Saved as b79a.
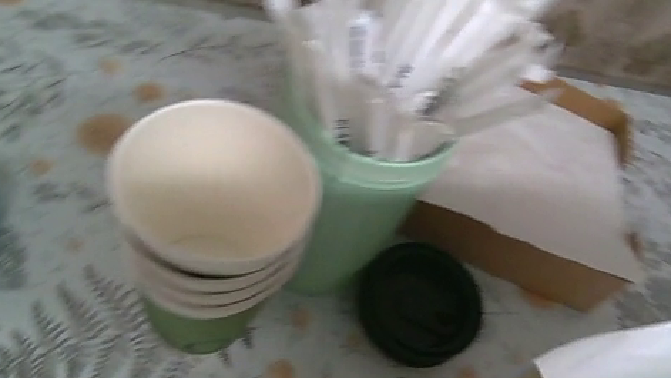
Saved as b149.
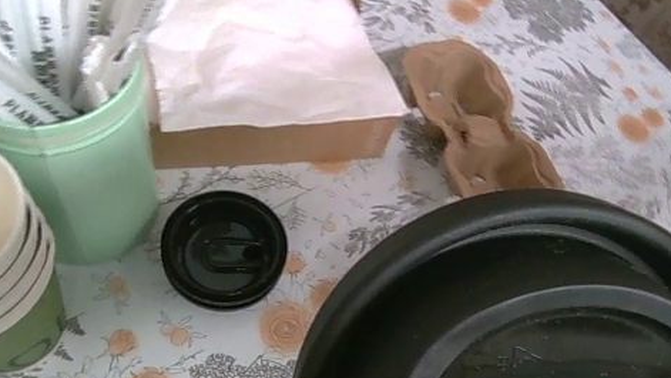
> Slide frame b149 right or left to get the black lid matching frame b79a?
right
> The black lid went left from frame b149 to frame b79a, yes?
no
